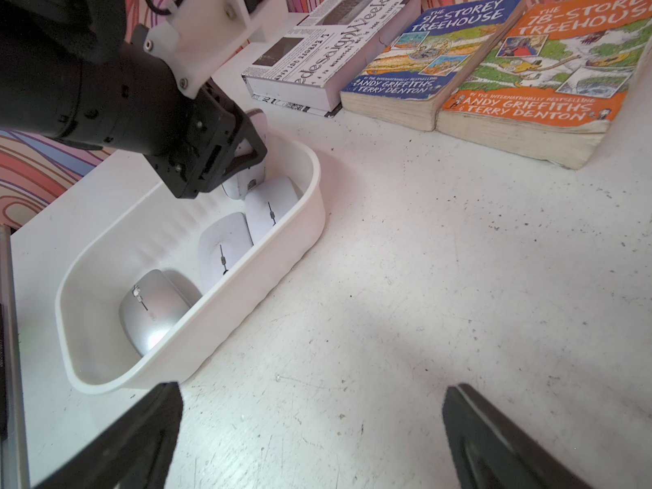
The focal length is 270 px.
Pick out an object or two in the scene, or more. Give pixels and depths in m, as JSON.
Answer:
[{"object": "box", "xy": [278, 262], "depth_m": 0.237}]

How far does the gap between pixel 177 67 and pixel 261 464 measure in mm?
257

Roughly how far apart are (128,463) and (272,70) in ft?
1.513

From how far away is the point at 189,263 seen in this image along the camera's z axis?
0.305 meters

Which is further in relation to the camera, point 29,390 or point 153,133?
point 29,390

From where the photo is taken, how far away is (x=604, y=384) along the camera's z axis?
0.537ft

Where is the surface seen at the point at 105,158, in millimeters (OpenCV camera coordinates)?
(-464, -169, 560)

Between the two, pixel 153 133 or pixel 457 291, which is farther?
pixel 457 291

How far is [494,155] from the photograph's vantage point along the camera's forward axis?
270 mm

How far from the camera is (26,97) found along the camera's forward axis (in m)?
0.120

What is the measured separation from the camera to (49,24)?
0.364 feet

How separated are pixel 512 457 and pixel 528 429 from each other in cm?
13.7

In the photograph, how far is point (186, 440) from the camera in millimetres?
209

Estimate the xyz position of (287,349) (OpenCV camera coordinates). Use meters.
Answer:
(-0.032, 0.080, 0.225)

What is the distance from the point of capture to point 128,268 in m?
0.303

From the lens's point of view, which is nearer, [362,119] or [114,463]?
[114,463]

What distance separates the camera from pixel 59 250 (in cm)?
40.0

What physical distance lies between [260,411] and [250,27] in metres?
0.253
